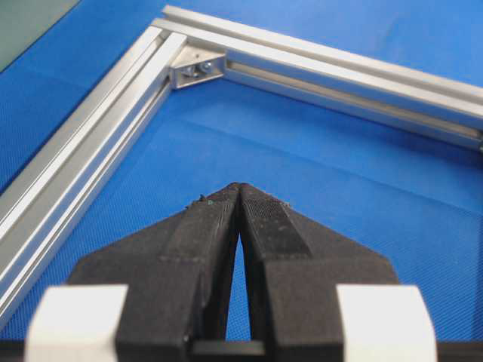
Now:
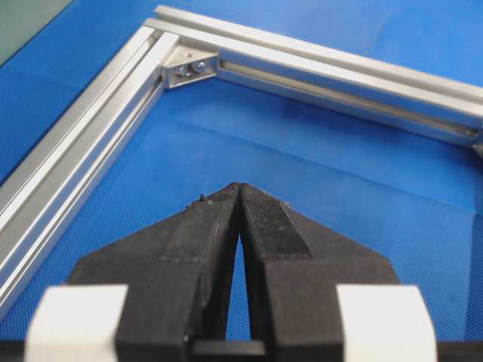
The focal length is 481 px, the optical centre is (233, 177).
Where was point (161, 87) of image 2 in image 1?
[168, 88]
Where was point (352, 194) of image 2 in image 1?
[358, 196]
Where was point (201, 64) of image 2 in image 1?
[209, 64]
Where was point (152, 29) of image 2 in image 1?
[159, 30]
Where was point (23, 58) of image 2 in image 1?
[30, 58]
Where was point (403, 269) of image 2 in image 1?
[408, 270]
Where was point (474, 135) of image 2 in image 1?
[480, 137]
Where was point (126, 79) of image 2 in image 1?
[133, 79]
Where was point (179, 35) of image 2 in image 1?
[187, 36]
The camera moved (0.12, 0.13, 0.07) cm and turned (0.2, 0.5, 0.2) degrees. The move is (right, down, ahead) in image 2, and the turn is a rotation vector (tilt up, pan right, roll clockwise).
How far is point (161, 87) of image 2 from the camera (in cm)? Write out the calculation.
In image 1: (168, 88)
Lens distortion: small
Corrected for the turn = (168, 88) rotated by (-0.2, -0.5, -0.2) degrees = (163, 90)
Parallax in y = 90 − 87 = 3 px, too small to triangulate
Depth by eye ≈ 32.5 cm
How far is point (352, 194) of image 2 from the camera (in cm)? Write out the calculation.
In image 1: (358, 196)
Lens distortion: small
Corrected for the turn = (358, 196) rotated by (-0.2, -0.5, -0.2) degrees = (354, 197)
Parallax in y = 197 − 194 = 3 px, too small to triangulate
Depth by eye ≈ 28.0 cm
